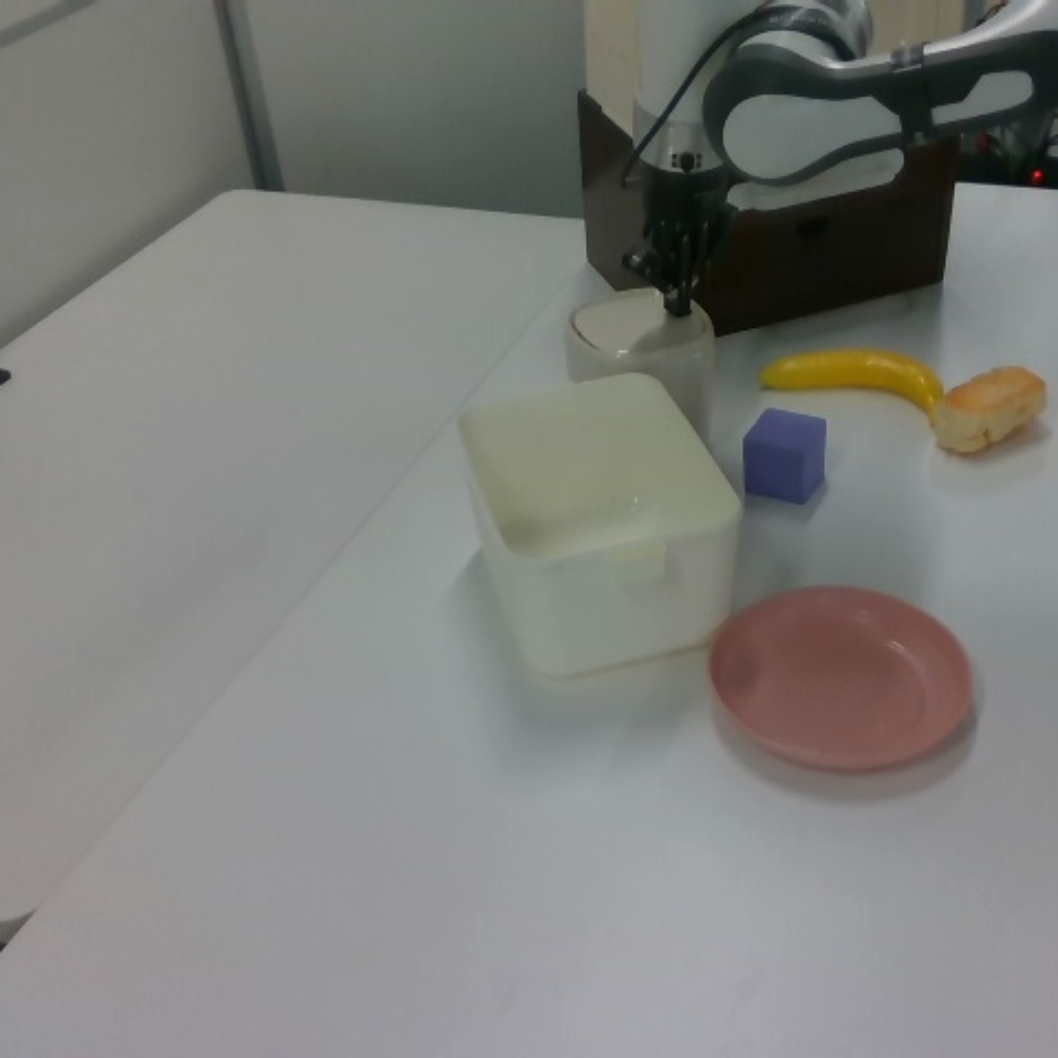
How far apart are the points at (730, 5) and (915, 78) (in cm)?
16.8
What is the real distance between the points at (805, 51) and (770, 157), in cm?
7.6
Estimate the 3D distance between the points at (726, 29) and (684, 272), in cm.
24.5
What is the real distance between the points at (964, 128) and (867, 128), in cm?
6.6
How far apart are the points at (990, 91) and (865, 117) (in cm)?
8.4
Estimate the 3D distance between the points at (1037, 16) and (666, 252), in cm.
38.3
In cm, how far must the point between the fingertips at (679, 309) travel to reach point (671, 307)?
1.7
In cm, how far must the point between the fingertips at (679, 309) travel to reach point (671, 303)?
2.4
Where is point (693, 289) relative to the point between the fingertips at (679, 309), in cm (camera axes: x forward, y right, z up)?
-2.5, 1.0, 1.4
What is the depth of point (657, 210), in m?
1.147
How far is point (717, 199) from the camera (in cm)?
113.9
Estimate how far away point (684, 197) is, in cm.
112.6
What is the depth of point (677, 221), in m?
1.146
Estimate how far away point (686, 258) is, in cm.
119.6
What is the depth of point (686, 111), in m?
1.056
